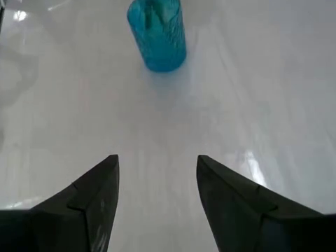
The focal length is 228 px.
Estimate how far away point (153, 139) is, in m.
0.293
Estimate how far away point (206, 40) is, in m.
0.328
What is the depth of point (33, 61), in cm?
41.5
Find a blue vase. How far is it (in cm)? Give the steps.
Pixel: (157, 35)
Opposite edges: (135, 38), (184, 31)
Size in the image = sqrt((184 - 135)^2 + (38 - 31)^2) = 49 px
True size: about 6.2 cm
Depth = focal length * true size / size in the image = 228 * 6.2 / 49 = 28.8 cm
